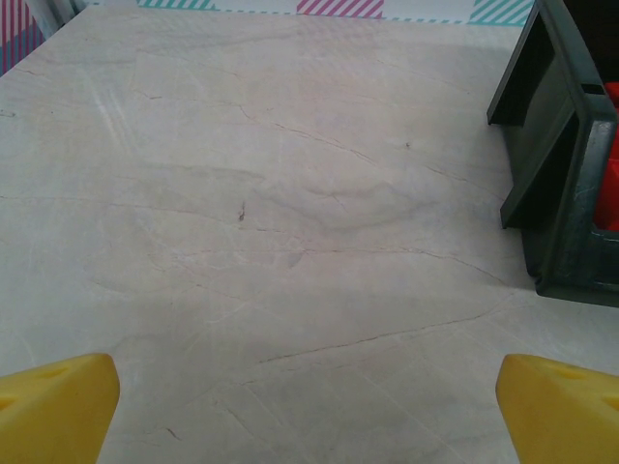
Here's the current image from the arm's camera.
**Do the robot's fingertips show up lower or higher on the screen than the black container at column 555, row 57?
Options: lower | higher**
lower

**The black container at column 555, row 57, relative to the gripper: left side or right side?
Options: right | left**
right

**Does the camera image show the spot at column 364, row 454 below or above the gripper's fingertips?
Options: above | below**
below

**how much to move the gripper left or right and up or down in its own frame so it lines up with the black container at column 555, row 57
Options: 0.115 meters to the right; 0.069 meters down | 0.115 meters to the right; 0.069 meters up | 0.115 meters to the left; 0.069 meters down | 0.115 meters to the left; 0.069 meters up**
0.115 meters to the right; 0.069 meters up

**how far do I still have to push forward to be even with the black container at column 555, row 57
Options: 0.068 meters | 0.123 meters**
0.123 meters

